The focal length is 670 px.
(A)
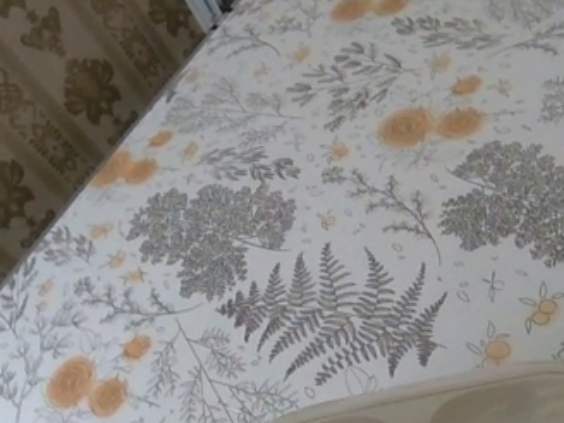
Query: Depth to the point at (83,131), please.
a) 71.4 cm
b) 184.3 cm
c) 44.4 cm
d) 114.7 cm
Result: a
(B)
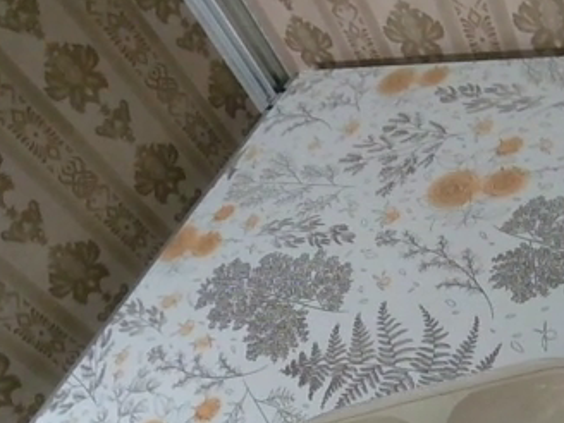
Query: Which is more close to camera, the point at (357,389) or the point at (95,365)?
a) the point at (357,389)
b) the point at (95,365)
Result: a
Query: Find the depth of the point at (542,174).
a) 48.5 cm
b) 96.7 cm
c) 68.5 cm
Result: a
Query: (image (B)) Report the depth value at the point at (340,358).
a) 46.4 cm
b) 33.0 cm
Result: a
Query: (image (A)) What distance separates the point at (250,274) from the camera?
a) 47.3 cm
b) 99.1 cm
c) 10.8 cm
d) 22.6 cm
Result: a
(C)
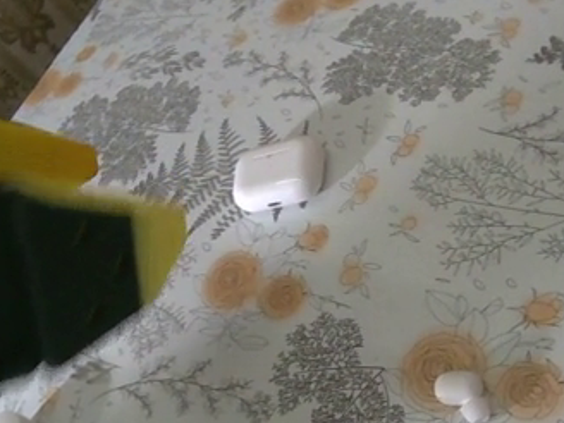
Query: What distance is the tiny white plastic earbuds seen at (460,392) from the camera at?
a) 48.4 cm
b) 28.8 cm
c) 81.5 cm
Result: b
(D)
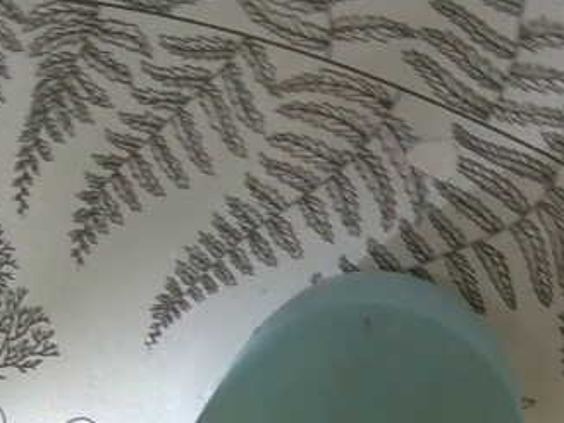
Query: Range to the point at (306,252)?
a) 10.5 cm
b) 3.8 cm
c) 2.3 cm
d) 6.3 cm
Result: a
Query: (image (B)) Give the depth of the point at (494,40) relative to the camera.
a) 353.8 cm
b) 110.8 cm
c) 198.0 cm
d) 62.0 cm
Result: d
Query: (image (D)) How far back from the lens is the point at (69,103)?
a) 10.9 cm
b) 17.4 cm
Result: a
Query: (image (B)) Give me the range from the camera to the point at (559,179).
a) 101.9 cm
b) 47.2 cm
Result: b
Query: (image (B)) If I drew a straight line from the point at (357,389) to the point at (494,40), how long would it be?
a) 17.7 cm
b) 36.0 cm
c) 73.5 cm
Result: b
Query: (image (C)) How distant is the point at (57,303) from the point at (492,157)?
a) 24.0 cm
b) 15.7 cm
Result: a
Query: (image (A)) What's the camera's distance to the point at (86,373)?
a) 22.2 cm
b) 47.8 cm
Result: b
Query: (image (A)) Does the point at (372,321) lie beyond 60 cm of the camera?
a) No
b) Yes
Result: a
